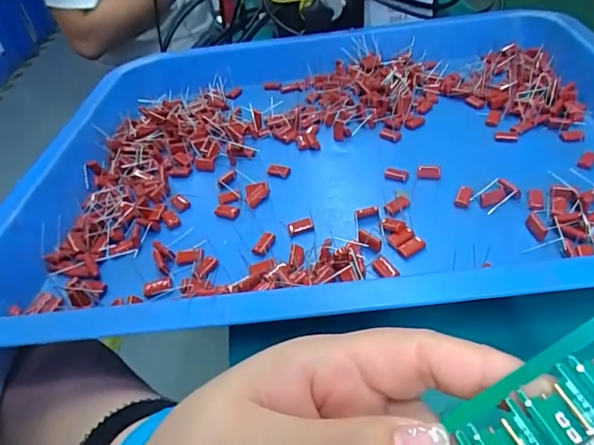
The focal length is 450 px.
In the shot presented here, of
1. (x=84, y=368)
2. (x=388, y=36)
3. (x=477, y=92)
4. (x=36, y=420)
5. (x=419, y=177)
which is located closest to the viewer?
(x=36, y=420)

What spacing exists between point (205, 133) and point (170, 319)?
0.204 meters

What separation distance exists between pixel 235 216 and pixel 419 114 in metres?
0.172

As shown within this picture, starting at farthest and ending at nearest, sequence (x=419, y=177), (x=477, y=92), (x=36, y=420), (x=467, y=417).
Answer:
(x=477, y=92), (x=419, y=177), (x=36, y=420), (x=467, y=417)

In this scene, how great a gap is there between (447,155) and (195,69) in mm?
269

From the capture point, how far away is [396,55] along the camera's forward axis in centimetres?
42.6

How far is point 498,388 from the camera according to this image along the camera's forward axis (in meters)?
0.120

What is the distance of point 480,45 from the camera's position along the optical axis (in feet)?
1.339

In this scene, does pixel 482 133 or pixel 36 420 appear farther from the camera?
pixel 482 133

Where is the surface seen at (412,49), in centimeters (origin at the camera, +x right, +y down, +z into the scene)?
(11.0, -16.3, 42.2)

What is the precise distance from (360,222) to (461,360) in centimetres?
15.6

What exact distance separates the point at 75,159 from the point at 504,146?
31.8cm

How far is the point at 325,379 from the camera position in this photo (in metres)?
0.136

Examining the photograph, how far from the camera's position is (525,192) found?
0.892ft

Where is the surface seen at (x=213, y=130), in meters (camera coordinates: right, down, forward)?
(-0.066, -0.074, 0.383)

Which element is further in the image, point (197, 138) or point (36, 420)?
point (197, 138)

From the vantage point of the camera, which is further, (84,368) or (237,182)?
(237,182)

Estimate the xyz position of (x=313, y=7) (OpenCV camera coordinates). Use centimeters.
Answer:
(1.8, -20.5, 44.2)

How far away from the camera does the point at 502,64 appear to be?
0.403 metres

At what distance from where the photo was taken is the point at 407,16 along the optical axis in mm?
474

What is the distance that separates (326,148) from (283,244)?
0.322 ft

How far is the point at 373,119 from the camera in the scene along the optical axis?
0.355 metres

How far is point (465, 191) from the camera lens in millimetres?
279
